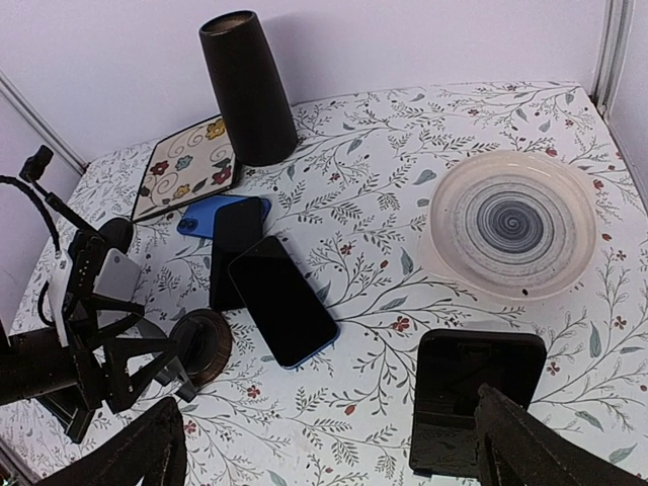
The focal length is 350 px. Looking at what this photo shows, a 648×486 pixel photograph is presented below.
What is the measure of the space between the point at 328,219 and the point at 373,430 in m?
0.241

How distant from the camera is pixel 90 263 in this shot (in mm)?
233

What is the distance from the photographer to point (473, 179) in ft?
1.194

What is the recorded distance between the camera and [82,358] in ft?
0.712

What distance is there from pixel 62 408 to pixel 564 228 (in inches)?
25.69

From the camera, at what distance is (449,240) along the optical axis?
0.335 metres

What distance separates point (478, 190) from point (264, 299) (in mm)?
262

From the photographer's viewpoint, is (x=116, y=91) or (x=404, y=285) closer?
(x=404, y=285)

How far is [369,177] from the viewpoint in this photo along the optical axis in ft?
1.400

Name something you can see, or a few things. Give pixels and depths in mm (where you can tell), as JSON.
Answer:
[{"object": "black cylinder", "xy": [247, 91], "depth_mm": 388}, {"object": "dark slab", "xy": [476, 399]}]

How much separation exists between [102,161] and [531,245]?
2.982ft

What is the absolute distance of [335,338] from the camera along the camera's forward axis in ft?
1.071

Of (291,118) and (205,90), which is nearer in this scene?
(291,118)

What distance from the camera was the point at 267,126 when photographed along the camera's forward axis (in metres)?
0.436

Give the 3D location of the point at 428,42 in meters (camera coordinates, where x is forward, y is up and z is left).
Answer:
(0.432, 0.291, -0.152)

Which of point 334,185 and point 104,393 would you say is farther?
point 334,185

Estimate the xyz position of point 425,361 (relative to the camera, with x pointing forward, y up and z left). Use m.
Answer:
(0.173, -0.065, -0.054)

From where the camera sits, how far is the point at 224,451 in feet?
0.968
